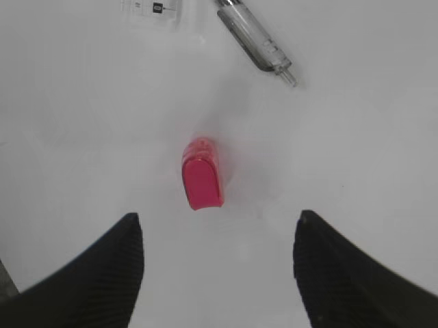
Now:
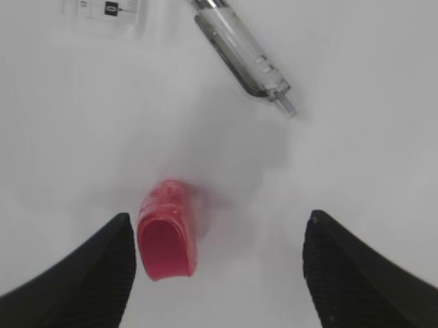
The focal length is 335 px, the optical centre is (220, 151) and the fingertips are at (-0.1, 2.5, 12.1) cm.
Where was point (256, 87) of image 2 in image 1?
[265, 64]
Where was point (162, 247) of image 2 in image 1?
[200, 182]
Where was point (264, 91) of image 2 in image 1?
[271, 67]
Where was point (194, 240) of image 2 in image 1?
[222, 184]
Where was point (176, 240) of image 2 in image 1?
[210, 179]
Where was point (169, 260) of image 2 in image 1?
[205, 193]
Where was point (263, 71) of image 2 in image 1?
[270, 51]
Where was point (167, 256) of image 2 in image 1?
[204, 190]
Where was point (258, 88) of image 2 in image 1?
[266, 64]
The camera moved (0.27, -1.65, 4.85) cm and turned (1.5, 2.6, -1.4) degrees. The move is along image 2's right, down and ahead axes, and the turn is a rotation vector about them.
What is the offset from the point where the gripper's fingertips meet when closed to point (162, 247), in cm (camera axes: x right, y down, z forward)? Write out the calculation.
Match in image 1: (200, 182)
Lens distortion: small
With the camera's turn undone = (200, 182) rotated by (-1.5, -2.6, 1.4) degrees = (184, 190)
Shift in y = 190 - 247 = -57 px
Pixels from centre = 190 - 151 = 39 px
Depth = (focal length * move down - pixels from centre * move ahead) / shift = (335 * (-1.65) - 39 * 4.85) / (-57) = (-552.75 - 189.15) / (-57) = -741.9 / (-57) = 13.0 cm
Right of the camera = (x - centre x) * depth / focal length = (162 - 220) * 13.0 / 335 = -2.3 cm
Down from the camera = (y - centre y) * depth / focal length = (247 - 151) * 13.0 / 335 = 3.7 cm
Offset = (right, down, depth) - fingertips = (-2.3, 3.7, 13.0) - (-0.1, 2.5, 12.1) = (-2.2, 1.2, 0.9) cm
Is that point where the fingertips would close? maybe
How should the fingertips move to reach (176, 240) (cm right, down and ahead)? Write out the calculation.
Match in image 1: (210, 179)
Lens distortion: small
With the camera's turn undone = (210, 179) rotated by (-1.5, -2.6, 1.4) degrees = (194, 187)
Shift in y = 187 - 240 = -53 px
Pixels from centre = 187 - 151 = 36 px
Depth = (focal length * move down - pixels from centre * move ahead) / shift = (335 * (-1.65) - 36 * 4.85) / (-53) = (-552.75 - 174.6) / (-53) = -727.35 / (-53) = 13.7 cm
Right of the camera = (x - centre x) * depth / focal length = (176 - 220) * 13.7 / 335 = -1.8 cm
Down from the camera = (y - centre y) * depth / focal length = (240 - 151) * 13.7 / 335 = 3.6 cm
Offset = (right, down, depth) - fingertips = (-1.8, 3.6, 13.7) - (-0.1, 2.5, 12.1) = (-1.7, 1.1, 1.6) cm
Is that point where the fingertips would close? maybe
